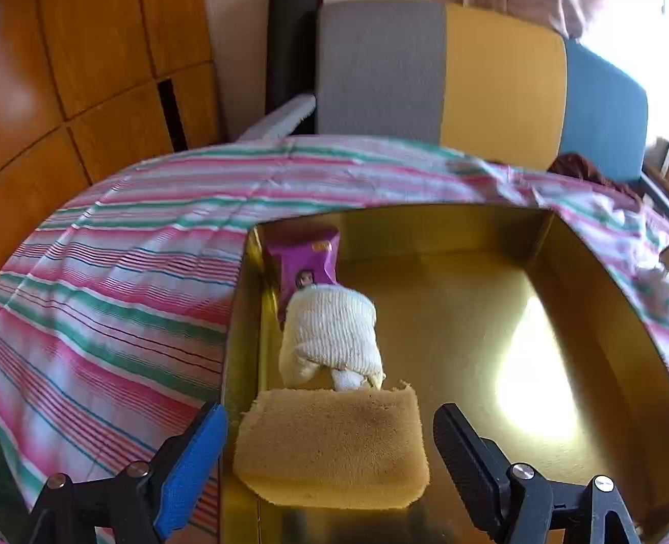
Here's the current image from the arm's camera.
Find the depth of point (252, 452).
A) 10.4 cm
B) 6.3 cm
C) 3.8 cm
A
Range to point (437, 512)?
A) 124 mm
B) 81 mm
A
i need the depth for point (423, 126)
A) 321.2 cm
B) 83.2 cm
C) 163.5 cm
B
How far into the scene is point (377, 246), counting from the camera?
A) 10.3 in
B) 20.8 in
A
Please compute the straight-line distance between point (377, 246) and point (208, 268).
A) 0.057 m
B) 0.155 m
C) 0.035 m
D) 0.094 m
B
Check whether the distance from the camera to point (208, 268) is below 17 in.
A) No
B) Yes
B
